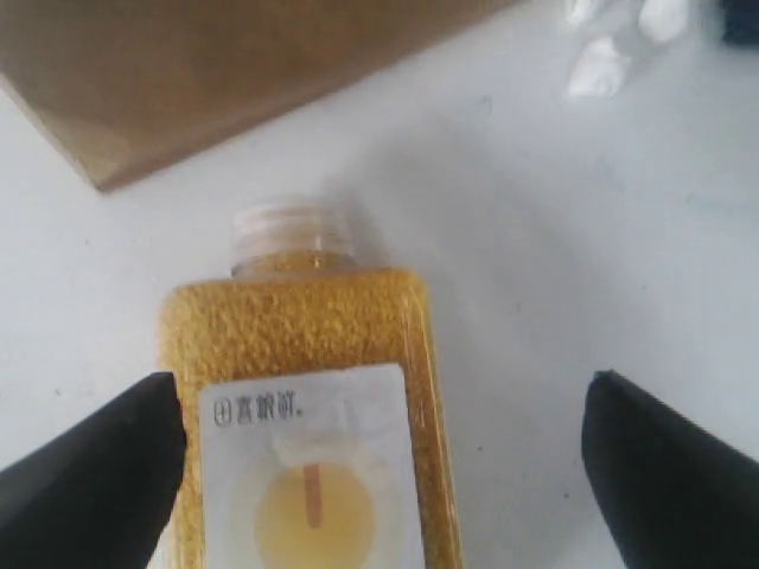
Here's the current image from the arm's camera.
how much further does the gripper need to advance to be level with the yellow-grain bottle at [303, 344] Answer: Roughly 0.048 m ahead of the tips.
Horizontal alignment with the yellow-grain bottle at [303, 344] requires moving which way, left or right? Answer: It's left for the yellow-grain bottle at [303, 344].
